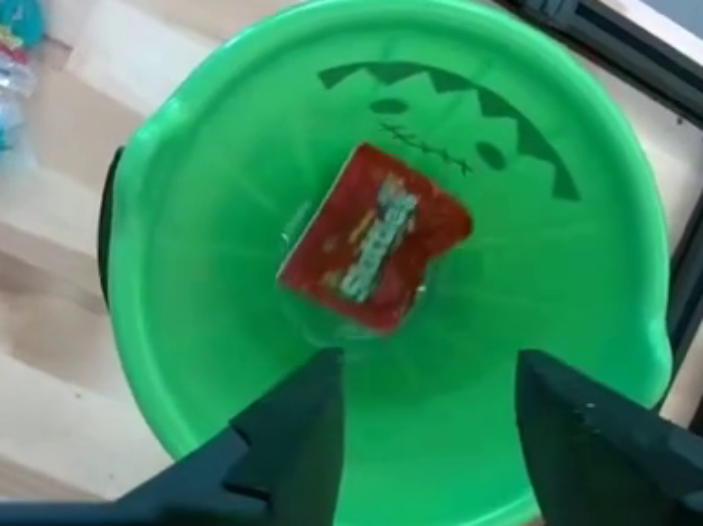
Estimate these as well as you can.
**Question:** The red packet at column 389, row 221 sideways from the fingers: how far?
**Answer:** 1.1cm left

**Question:** Find: distance between gripper tips and the green bucket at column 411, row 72.
**Answer:** 13.2cm

**Question:** The red packet at column 389, row 221 — how far ahead of the fingertips along the approach axis?
**Answer:** 18.8cm

